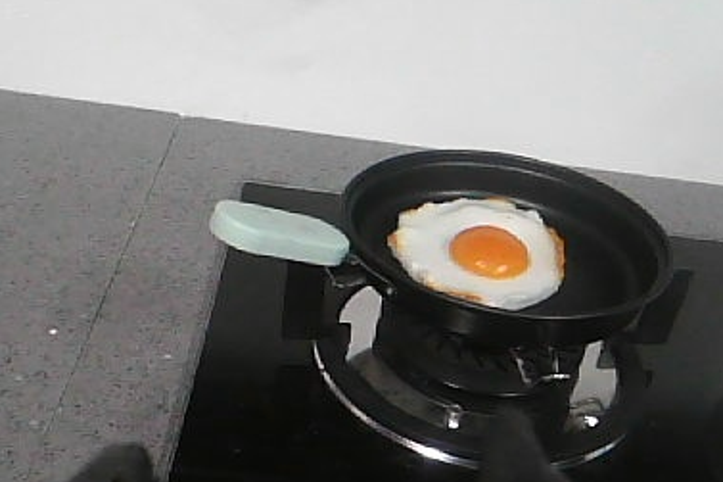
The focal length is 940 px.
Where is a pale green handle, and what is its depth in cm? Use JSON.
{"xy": [252, 227], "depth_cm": 38.1}
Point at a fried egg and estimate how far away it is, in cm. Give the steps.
Location: (482, 250)
Opposite edges: (398, 224), (562, 271)
Size in pixels = √((562 - 398)² + (271 - 224)²) = 171 px
True size ≈ 8.6 cm
Depth = focal length · true size / size in pixels = 940 · 8.6 / 171 = 47.3 cm
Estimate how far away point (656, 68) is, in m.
0.70
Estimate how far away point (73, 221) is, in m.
0.59
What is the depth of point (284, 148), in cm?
70.9
